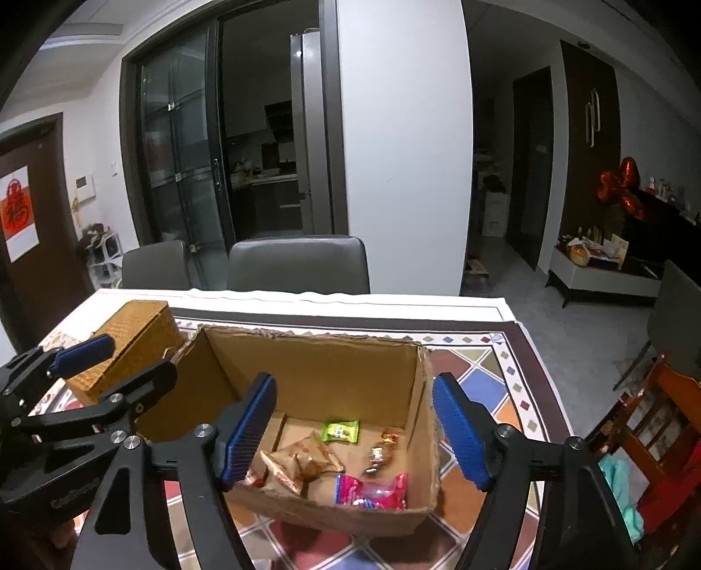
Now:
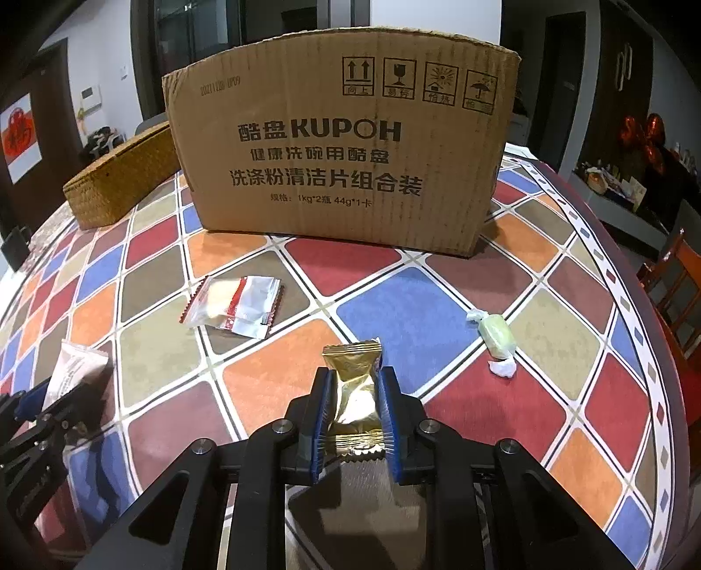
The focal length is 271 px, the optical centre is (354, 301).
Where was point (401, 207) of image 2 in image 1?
[345, 532]
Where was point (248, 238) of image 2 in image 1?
[243, 513]
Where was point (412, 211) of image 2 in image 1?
[354, 532]
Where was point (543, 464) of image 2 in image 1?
out of view
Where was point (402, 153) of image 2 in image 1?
[338, 527]
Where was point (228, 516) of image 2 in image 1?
out of view
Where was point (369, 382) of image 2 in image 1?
out of view
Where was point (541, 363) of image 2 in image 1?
out of view
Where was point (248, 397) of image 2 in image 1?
out of view
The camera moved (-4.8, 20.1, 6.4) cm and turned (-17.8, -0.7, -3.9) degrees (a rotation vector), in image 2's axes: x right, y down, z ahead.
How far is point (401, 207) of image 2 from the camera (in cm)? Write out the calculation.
Same point in image 1: (345, 532)
Lens distortion: too large to triangulate
Estimated depth ≈ 16.6 cm
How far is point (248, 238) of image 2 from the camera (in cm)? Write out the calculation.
Same point in image 1: (243, 513)
Lens distortion: too large to triangulate
Estimated depth ≈ 20.8 cm
